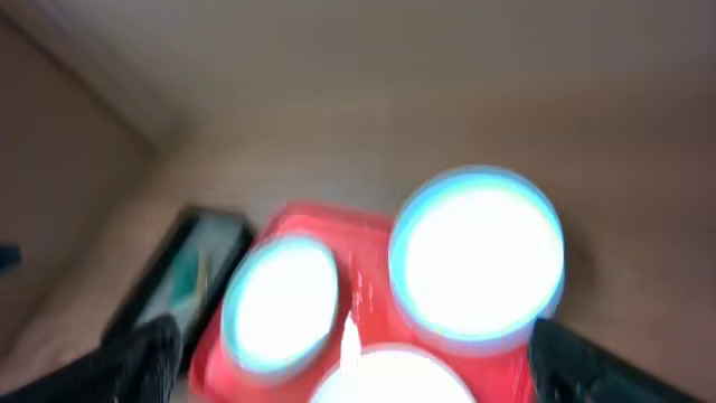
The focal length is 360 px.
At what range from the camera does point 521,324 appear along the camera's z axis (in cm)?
35.5

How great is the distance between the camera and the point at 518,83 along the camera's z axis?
1.719 ft

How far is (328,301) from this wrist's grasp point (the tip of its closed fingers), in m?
0.390

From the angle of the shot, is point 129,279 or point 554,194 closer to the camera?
point 554,194

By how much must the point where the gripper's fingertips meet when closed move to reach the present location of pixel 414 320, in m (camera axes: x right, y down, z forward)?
(0.068, 0.102, 0.315)

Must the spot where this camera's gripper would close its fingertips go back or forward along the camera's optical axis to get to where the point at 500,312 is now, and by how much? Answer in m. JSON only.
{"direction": "forward", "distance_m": 0.278}

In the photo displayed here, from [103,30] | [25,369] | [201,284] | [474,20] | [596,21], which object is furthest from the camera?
[103,30]

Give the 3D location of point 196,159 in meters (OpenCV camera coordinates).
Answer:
(-0.367, -0.094, 0.838)

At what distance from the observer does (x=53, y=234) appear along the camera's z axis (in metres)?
0.802

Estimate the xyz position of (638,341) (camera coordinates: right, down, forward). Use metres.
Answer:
(0.252, 0.126, 0.319)

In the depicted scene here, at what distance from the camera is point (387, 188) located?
543mm

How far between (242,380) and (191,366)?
0.295 feet

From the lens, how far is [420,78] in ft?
1.911

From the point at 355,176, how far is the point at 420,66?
19.8 cm

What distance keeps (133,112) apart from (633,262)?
1.069 meters

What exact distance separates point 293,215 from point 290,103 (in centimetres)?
28.5

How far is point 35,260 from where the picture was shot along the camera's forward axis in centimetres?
77.6

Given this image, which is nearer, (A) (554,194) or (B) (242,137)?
(A) (554,194)

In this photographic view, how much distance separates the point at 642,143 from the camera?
41.9cm

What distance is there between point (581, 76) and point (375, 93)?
31.4 centimetres

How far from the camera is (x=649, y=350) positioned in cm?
31.2

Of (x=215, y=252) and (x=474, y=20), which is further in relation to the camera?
(x=215, y=252)

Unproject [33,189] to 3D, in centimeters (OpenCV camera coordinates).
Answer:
(-69.1, -2.2, 77.1)

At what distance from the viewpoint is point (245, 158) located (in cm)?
75.3

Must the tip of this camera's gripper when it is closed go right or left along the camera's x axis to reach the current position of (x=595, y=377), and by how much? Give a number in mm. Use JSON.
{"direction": "right", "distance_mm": 47}

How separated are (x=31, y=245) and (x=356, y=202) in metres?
0.734

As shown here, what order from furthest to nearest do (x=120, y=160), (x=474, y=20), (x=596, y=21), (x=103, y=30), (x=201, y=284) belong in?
(x=120, y=160)
(x=103, y=30)
(x=201, y=284)
(x=474, y=20)
(x=596, y=21)
